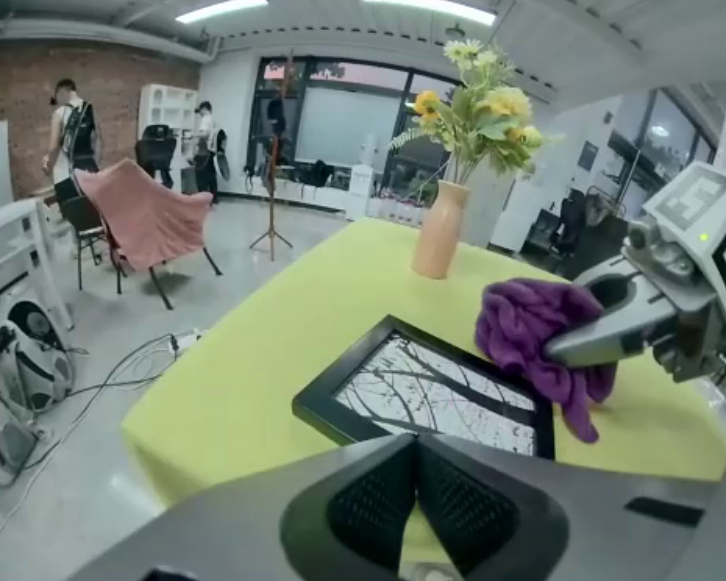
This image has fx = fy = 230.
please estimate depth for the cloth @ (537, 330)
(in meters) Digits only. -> 0.15
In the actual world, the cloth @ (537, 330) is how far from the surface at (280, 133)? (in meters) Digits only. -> 2.20
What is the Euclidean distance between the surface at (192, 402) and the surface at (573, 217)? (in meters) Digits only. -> 3.91
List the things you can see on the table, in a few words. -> Purple cloth, framed picture, vase of flowers
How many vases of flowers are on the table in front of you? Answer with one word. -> One
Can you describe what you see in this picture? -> A robotic gripper holds a purple cloth over a table with a yellow-green cover, a framed tree picture and a vase of flowers, in a room with people in the background.
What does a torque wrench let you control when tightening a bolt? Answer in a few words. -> How much torque is applied
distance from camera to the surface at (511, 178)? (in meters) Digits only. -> 2.88
